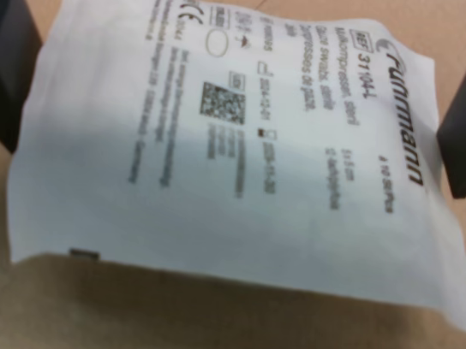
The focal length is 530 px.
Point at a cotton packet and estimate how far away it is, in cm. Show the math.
Position in the image: (247, 150)
Edges: (23, 113), (438, 180)
Span in pixels = sqrt((438 - 23)^2 + (180 - 113)^2) = 420 px
Real span ≈ 7.4 cm
Distance = focal length * real span / span in pixels = 530 * 7.4 / 420 = 9.3 cm
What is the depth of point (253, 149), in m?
0.088
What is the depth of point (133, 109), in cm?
8.9
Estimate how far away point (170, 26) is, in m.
0.101
